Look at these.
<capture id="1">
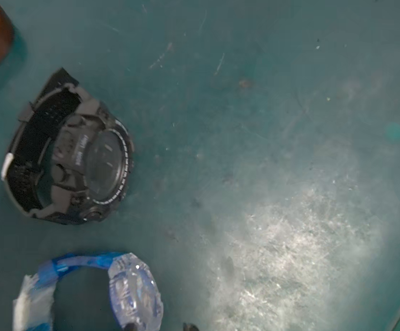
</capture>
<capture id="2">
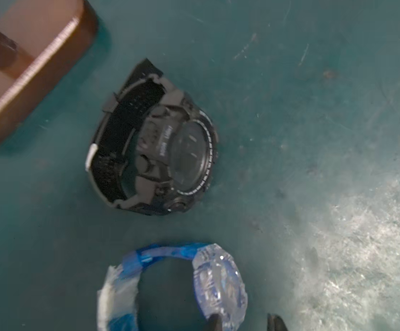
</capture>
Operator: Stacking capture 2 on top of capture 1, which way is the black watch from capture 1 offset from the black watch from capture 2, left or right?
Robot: left
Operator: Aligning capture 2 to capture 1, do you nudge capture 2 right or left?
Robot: left
